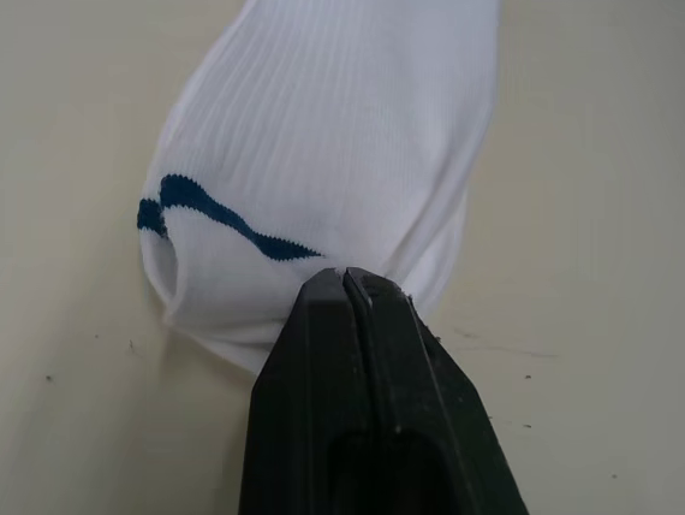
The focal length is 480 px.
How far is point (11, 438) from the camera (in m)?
0.100
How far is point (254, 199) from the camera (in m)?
0.101
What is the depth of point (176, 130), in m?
0.108
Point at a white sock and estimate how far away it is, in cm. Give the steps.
Position in the image: (320, 141)
Edge pixels: (174, 110), (466, 181)
Span in pixels = √((466 - 174)² + (181 - 110)²) = 301 px
True span ≈ 7.4 cm
Depth = focal length × true span / span in pixels = 480 × 7.4 / 301 = 11.8 cm
